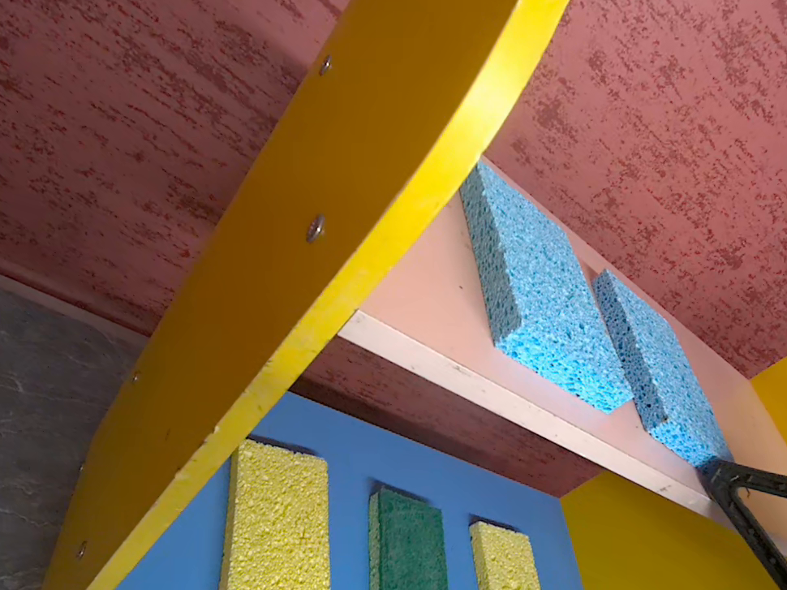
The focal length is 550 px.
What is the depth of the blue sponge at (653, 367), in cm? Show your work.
True size ≈ 12.7 cm
Endpoints: (608, 272), (702, 469)
Size in pixels = √((702 - 608)² + (469 - 272)²) = 218 px
Distance from the camera = focal length × true size / size in pixels = 550 × 12.7 / 218 = 32.0 cm
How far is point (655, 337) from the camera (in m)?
0.344
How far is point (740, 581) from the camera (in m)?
0.511
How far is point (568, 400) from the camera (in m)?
0.239
